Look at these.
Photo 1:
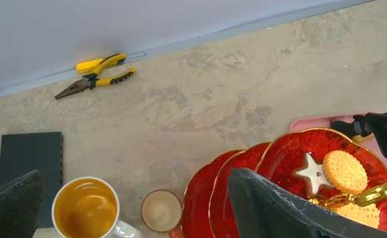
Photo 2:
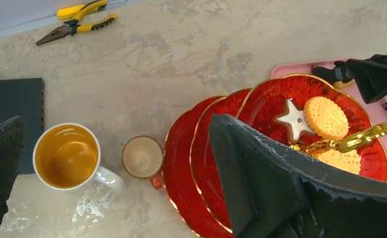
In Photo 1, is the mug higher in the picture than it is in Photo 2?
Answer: no
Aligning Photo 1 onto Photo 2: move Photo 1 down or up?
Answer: up
